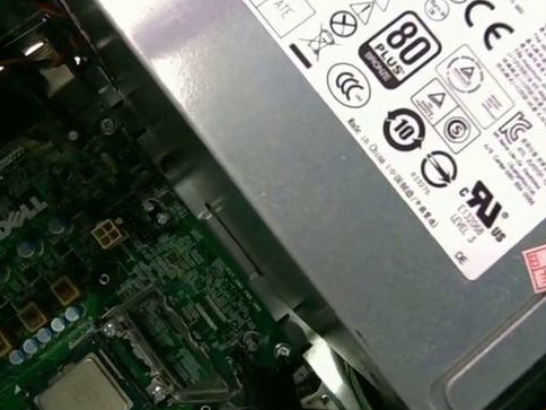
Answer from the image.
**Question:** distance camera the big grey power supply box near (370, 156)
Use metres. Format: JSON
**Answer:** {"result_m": 0.071}

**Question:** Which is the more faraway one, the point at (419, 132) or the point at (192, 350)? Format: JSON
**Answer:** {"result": "point at (192, 350)"}

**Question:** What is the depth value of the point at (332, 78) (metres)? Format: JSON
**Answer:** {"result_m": 0.071}

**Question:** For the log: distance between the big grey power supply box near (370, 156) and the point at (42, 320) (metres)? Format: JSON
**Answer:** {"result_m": 0.176}

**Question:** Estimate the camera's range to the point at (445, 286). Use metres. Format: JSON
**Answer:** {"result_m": 0.071}

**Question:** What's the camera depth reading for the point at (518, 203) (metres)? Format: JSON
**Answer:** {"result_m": 0.074}

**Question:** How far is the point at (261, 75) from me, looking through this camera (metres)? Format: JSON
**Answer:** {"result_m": 0.070}

